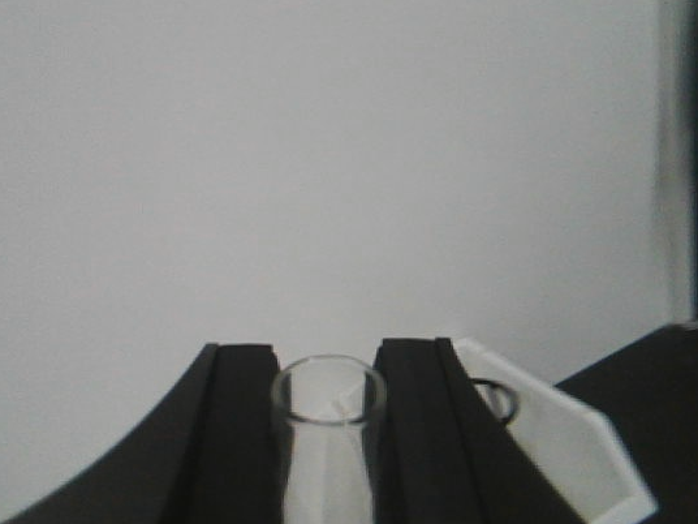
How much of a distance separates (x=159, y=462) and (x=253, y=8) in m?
0.52

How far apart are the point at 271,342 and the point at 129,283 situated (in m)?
0.15

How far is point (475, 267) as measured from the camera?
28.48 inches

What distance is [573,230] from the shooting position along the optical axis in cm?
78.4

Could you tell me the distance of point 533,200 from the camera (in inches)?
29.24

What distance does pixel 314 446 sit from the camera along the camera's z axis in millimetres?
98

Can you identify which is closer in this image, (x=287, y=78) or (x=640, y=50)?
(x=287, y=78)

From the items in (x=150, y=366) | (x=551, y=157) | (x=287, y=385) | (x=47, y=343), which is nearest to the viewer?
(x=287, y=385)

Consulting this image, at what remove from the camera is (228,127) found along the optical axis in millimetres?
554

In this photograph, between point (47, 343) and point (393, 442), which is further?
point (47, 343)

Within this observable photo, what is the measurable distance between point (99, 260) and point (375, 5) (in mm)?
342

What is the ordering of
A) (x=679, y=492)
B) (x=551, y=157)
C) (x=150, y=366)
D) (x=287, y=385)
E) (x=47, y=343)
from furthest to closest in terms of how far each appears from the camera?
(x=551, y=157)
(x=679, y=492)
(x=150, y=366)
(x=47, y=343)
(x=287, y=385)

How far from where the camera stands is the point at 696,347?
811 millimetres

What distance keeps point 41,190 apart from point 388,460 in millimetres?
476

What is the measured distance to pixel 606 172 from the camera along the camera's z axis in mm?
790

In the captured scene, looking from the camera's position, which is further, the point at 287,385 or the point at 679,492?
the point at 679,492

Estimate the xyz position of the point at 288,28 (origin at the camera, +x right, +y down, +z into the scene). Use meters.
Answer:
(-0.054, -0.209, 0.561)

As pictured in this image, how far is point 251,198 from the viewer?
0.58m

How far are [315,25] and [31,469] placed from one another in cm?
45.3

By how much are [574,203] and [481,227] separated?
14.2 cm

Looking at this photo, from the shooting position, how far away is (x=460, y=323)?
72.9 cm

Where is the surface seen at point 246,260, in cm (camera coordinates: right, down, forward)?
(-9.5, -0.2, 59.0)

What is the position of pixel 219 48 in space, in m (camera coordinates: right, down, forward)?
(-0.110, -0.182, 0.535)
